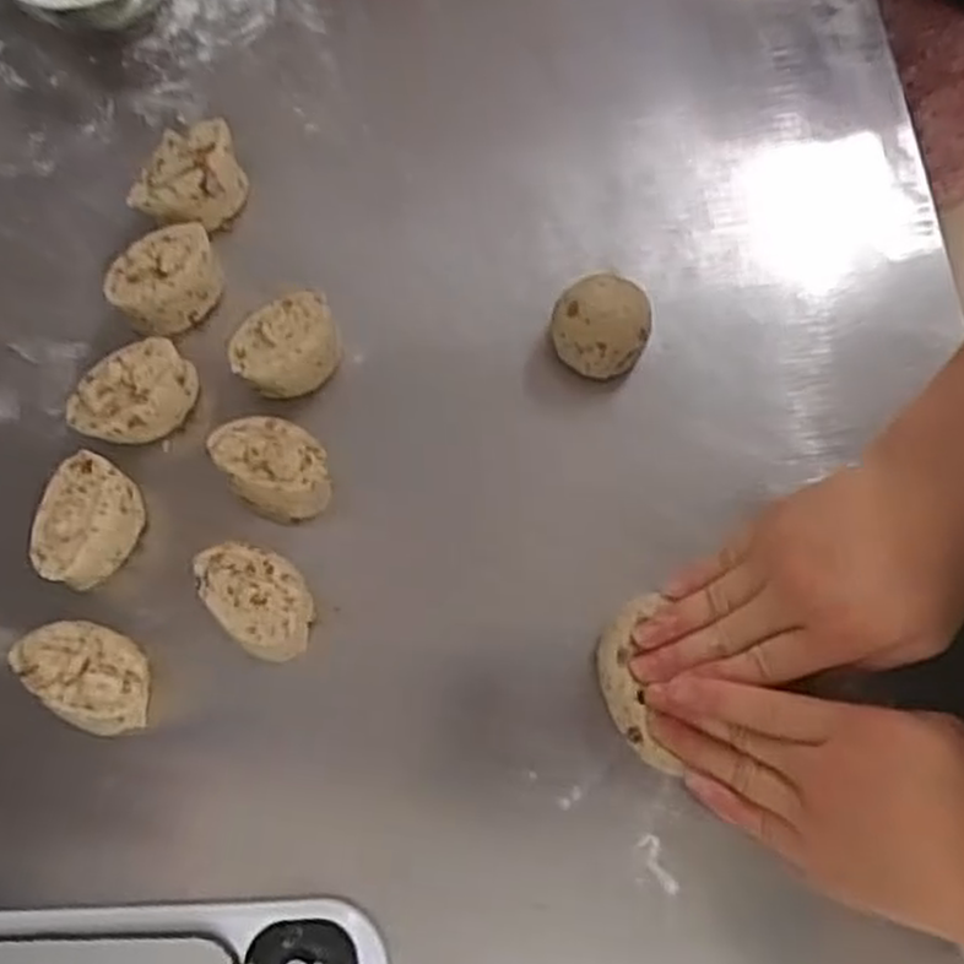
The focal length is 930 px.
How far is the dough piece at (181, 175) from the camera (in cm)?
52.6
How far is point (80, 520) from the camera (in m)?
0.438
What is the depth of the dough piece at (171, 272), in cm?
50.5
